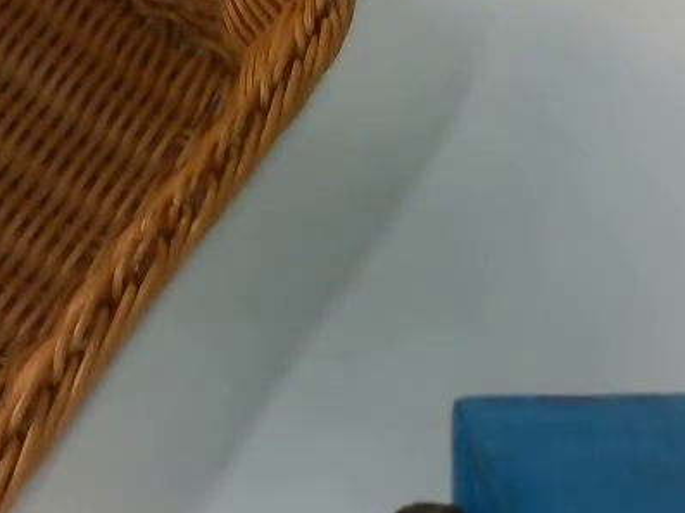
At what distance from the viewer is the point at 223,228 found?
35.2 centimetres

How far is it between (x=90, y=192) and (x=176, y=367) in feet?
0.210

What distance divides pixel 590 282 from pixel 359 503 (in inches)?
4.24

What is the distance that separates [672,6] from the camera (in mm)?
396

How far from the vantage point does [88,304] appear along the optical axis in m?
0.272

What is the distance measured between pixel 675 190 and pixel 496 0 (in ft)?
0.307

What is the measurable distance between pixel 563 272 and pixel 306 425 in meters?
0.101

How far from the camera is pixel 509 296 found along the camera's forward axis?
353mm

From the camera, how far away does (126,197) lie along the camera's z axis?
341 millimetres

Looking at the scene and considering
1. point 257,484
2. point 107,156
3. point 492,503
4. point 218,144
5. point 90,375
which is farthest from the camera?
point 107,156

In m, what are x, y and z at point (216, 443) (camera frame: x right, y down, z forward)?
(-0.040, 0.059, 0.328)

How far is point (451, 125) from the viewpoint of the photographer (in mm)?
372

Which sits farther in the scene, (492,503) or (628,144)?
(628,144)

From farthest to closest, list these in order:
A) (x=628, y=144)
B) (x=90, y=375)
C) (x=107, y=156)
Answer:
(x=628, y=144) > (x=107, y=156) > (x=90, y=375)

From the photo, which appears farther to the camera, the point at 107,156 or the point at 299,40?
the point at 107,156

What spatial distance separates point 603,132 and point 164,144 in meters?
0.152

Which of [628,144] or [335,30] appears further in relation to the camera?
[628,144]

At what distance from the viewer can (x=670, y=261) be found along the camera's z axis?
362 mm

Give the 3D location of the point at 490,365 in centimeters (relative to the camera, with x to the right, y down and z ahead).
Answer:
(4.8, 3.6, 34.5)

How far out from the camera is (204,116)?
35.2 cm

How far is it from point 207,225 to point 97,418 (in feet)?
0.268

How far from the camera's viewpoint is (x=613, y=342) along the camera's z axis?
1.151 ft

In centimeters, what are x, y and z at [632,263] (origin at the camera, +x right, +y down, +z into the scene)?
(9.7, 0.3, 36.1)
